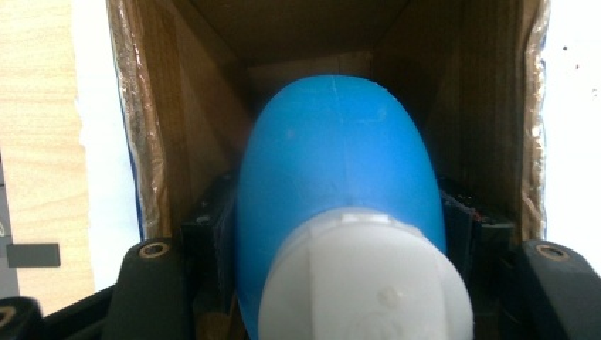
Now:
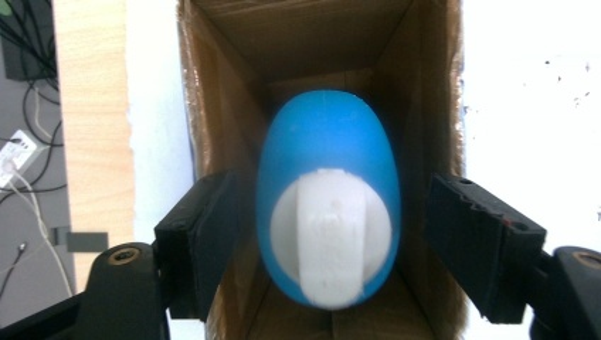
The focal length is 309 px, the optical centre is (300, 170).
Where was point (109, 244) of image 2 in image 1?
[61, 256]
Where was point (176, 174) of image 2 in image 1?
hidden
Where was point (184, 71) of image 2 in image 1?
[116, 41]
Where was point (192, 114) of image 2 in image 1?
[130, 108]
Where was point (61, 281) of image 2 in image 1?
hidden
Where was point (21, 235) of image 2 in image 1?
out of view
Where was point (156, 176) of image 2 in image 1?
[115, 177]
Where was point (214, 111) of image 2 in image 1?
[171, 103]
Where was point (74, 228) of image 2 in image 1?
[16, 239]
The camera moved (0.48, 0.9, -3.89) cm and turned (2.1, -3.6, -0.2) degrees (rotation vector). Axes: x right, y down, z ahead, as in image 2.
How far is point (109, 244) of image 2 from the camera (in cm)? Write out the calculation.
Same point in image 1: (61, 256)
Lens distortion: small
Corrected for the turn = (61, 256) rotated by (-2.1, 3.6, 0.2) degrees = (88, 263)
Disparity in x = 88 - 109 = -21 px
Pixels from centre = 88 - 300 = -212 px
Depth = (focal length × move right - pixels from centre × move ahead) / disparity = (309 × 0.48 - (-212) × (-3.89)) / (-21) = (148.32 - 824.68) / (-21) = -676.36 / (-21) = 32.2 cm
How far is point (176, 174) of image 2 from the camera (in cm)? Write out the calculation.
Same point in image 1: hidden, so can't triangulate
Depth by eye ≈ 29.5 cm
